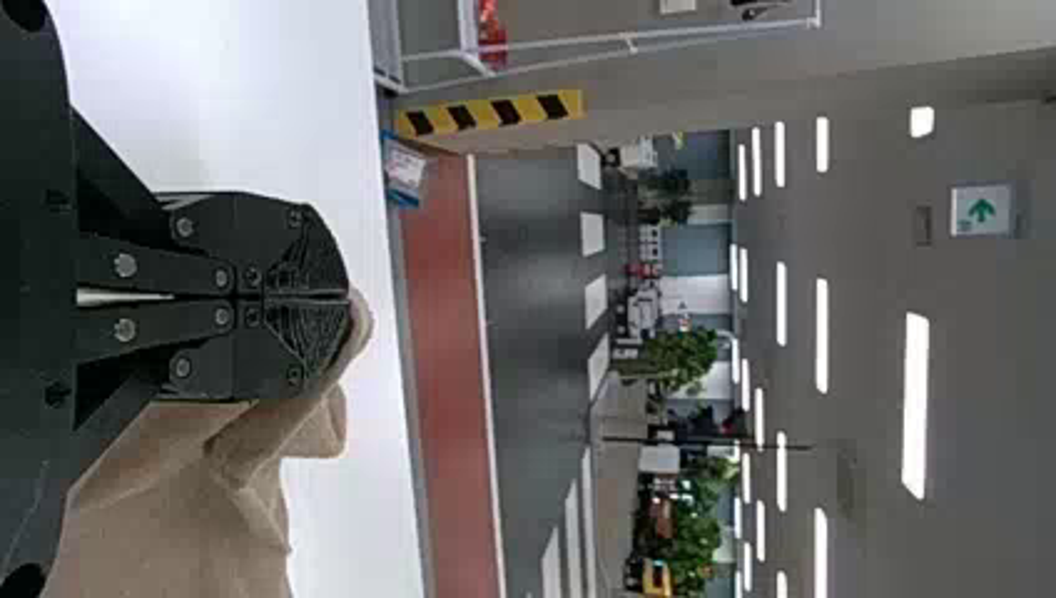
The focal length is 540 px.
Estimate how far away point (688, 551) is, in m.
9.61
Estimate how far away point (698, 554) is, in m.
9.59
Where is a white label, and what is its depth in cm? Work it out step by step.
Location: (980, 210)
Endpoints: (982, 188), (982, 235)
Apparent span = 235 - 188 = 47 px
Physical span ≈ 22.0 cm
Distance from the camera = focal length · physical span / apparent span = 540 · 22.0 / 47 = 252.8 cm
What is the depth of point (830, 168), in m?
5.54
